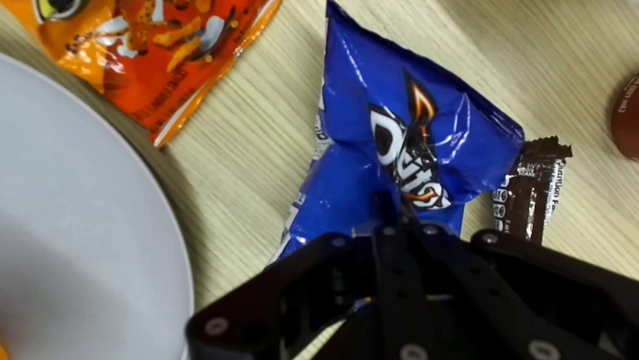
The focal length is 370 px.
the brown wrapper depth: 0.20 m.
